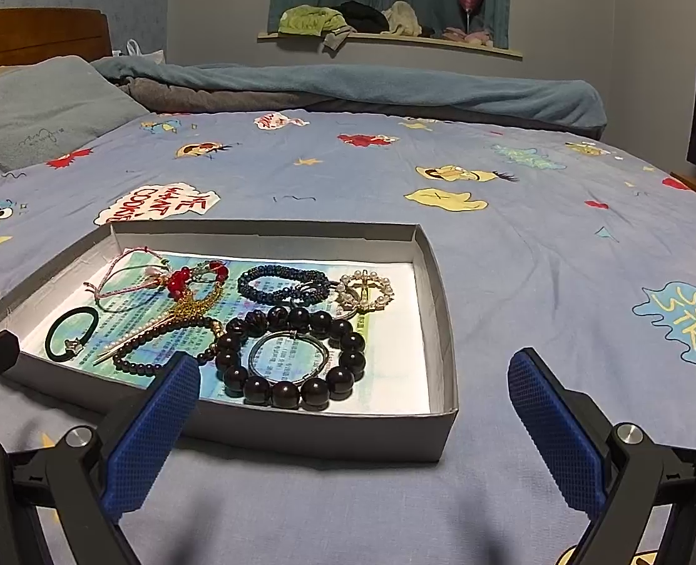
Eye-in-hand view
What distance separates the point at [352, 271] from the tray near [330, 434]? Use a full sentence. The straight-line distance between the point at [352, 271] and the tray near [330, 434] is 17.3 cm.
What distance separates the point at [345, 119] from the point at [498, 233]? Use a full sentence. The straight-line distance between the point at [345, 119] and the point at [498, 233] is 78.4 cm.
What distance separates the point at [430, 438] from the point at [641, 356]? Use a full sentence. The straight-line distance between the point at [430, 438] and the point at [641, 356] is 17.0 cm.
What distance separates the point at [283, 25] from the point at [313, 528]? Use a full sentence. The straight-line distance between the point at [283, 25] and the point at [313, 528] is 241.3 cm.
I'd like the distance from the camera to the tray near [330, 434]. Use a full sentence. The tray near [330, 434] appears at a camera distance of 14.7 cm.
